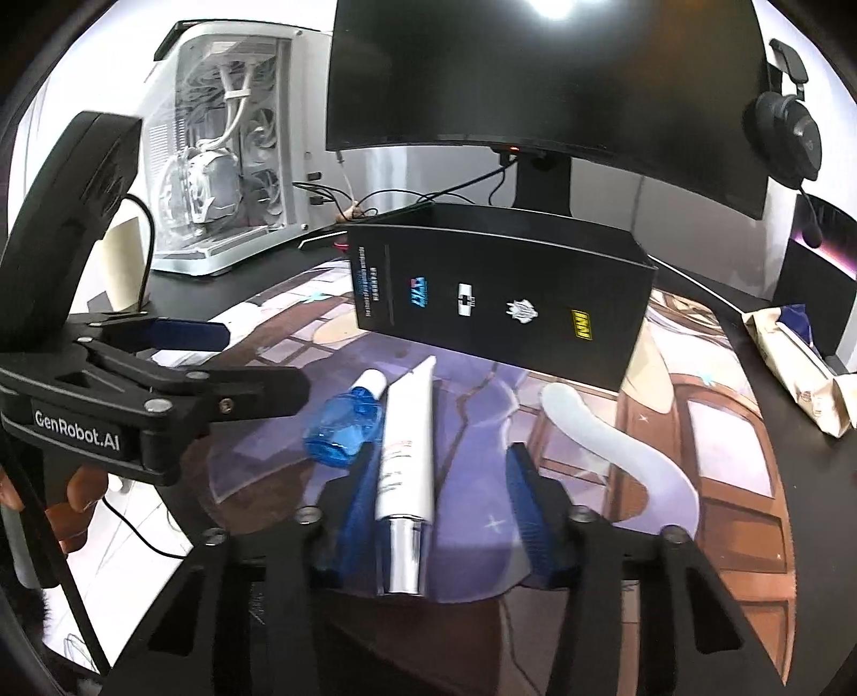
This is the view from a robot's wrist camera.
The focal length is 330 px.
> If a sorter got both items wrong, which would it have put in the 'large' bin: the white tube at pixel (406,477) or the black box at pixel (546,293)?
The white tube
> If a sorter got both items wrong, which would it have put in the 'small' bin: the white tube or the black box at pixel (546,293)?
The black box
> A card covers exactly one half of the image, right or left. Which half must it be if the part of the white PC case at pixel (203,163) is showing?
Right
